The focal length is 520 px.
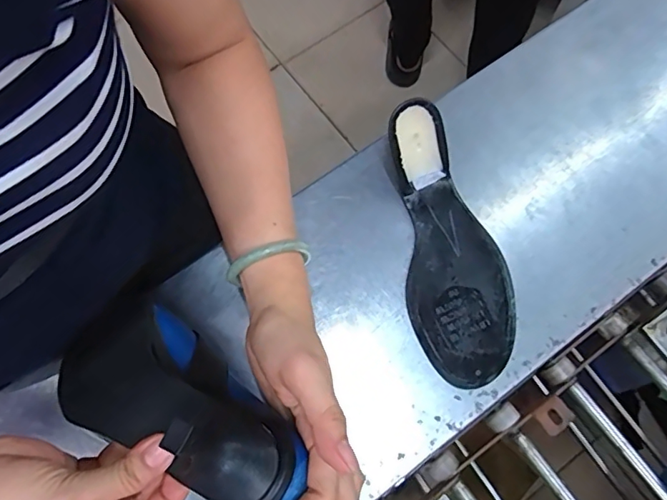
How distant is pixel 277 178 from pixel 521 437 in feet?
0.972

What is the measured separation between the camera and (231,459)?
27.2 cm

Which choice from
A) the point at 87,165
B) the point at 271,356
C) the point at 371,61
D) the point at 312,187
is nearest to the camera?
the point at 87,165

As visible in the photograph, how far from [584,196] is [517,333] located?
0.459 ft

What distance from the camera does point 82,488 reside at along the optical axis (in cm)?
26.0

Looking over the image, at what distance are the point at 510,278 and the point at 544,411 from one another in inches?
4.59

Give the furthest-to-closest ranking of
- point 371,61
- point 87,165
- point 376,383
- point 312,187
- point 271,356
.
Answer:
point 371,61 > point 312,187 > point 376,383 > point 271,356 > point 87,165

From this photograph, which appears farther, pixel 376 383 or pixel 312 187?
pixel 312 187

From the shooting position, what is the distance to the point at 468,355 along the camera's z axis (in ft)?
1.357

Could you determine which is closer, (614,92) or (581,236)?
(581,236)

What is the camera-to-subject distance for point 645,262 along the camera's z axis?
17.35 inches

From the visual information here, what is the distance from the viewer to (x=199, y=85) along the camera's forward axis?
0.352m

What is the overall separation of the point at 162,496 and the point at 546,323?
312 mm

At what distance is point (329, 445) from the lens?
0.867 ft

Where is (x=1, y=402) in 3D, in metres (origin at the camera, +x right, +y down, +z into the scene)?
(-0.268, 0.123, 0.417)

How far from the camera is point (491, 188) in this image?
0.460 meters

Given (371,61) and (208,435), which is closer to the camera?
(208,435)

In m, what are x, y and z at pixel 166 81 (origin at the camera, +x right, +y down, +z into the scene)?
(-0.121, -0.123, 0.376)

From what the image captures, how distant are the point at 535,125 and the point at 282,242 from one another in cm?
29.2

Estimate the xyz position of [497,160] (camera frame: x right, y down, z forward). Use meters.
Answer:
(0.149, -0.081, 0.466)

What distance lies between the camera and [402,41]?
4.292 ft

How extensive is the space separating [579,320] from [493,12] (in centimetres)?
81.8

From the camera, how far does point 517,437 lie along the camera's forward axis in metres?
0.433
